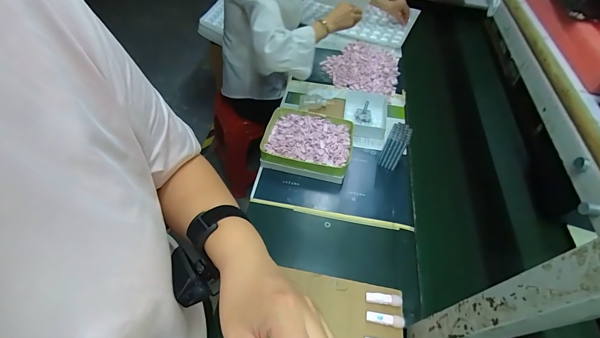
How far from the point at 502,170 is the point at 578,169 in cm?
95.7

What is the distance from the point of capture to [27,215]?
0.17m

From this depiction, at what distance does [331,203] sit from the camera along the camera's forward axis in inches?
29.33

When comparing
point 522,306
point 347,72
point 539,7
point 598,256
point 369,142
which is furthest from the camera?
point 347,72

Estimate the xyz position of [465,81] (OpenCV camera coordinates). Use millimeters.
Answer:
(570, -300, 1013)

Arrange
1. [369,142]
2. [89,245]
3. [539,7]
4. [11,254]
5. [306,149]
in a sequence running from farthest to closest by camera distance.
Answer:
[369,142]
[306,149]
[539,7]
[89,245]
[11,254]

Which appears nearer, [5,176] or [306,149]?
[5,176]

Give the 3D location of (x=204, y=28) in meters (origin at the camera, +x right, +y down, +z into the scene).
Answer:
(-0.500, -0.734, 1.537)

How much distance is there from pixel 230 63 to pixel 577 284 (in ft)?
3.63

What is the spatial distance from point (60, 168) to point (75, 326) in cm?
10.2

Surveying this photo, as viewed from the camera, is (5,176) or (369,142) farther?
(369,142)

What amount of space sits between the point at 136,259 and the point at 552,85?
0.48 meters

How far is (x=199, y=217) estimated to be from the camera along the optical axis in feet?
1.03

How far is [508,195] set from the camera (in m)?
1.10

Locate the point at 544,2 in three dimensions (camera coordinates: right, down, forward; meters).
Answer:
(0.344, -0.234, 0.414)

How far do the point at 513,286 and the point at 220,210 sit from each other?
1.037 feet

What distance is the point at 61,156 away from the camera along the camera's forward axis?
0.19 meters

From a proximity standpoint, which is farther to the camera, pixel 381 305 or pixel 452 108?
pixel 452 108

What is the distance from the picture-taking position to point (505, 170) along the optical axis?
1107 mm

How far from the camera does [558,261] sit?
256 mm

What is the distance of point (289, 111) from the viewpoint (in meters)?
0.87

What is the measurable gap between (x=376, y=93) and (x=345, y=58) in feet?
0.75

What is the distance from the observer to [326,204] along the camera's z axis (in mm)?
745
